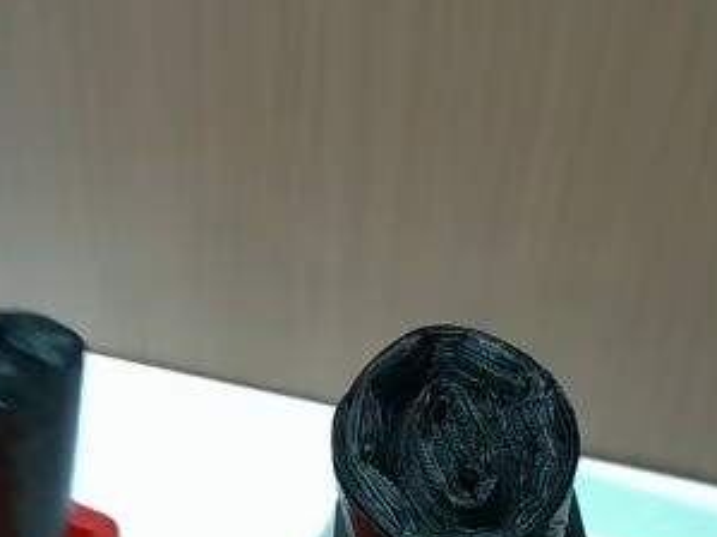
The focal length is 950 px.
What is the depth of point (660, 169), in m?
0.45
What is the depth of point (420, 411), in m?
0.14
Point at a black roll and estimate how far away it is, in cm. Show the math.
Location: (452, 432)
Opposite edges: (351, 530), (566, 511)
Size in pixels = sqrt((566 - 351)^2 + (530 - 511)^2) = 216 px
True size: about 2.9 cm
Distance = focal length * true size / size in pixels = 950 * 2.9 / 216 = 12.8 cm
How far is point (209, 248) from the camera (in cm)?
52.4
